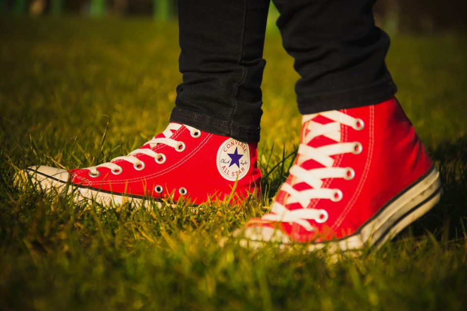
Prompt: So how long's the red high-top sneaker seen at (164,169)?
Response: 0.267 m

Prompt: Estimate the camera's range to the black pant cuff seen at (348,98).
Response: 0.669 m

